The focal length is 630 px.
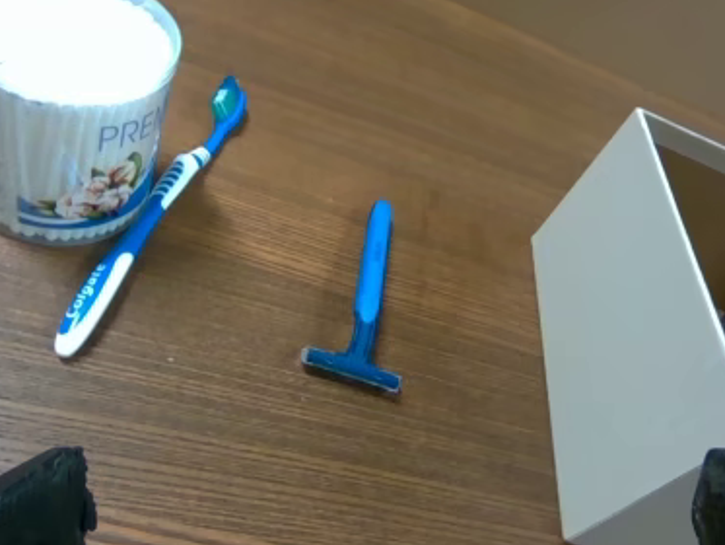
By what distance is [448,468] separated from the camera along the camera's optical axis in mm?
262

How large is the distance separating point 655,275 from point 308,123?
21.6 cm

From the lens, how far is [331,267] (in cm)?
30.9

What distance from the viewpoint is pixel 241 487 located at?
0.23 meters

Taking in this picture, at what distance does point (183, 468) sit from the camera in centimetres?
22.5

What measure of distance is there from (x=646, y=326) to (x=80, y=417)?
0.705 ft

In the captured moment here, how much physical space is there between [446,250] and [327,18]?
221mm

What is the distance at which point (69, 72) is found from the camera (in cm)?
21.6

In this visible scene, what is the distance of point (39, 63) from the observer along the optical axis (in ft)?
0.70

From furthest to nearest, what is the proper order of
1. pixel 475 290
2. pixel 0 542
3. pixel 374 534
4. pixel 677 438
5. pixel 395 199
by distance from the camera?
pixel 395 199
pixel 475 290
pixel 374 534
pixel 677 438
pixel 0 542

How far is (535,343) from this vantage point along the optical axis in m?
0.33

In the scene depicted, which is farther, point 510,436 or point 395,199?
point 395,199

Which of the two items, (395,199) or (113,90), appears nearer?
(113,90)

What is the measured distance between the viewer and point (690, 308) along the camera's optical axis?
0.23 meters

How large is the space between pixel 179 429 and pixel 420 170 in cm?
22.0

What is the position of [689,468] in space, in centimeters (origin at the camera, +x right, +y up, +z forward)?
(10.8, -6.5, 20.4)

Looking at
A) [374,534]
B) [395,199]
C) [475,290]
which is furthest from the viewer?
[395,199]

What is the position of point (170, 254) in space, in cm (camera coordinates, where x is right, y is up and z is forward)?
(-8.4, 0.8, 28.1)

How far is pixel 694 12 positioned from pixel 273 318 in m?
0.51

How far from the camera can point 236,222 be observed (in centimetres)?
30.6

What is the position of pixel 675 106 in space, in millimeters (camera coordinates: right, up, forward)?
(313, 166, 609)

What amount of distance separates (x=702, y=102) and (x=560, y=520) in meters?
0.52

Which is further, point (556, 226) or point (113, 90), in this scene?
point (556, 226)
